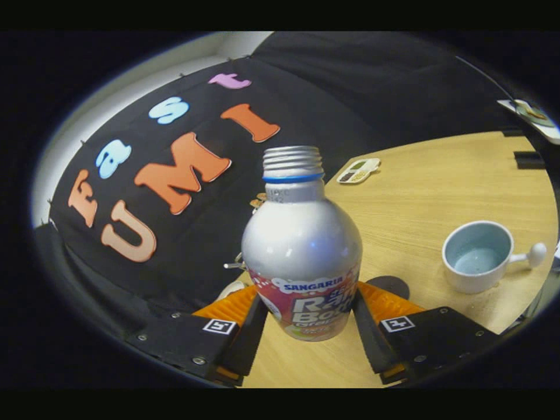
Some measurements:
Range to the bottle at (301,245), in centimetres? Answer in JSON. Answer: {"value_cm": 7.9}
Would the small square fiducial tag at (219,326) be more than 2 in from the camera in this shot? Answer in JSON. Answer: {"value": true}
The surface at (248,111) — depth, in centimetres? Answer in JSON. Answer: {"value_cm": 58.4}
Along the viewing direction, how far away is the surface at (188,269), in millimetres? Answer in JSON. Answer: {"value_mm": 643}
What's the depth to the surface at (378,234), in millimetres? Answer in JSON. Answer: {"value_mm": 288}
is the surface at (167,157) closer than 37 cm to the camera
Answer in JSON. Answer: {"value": false}
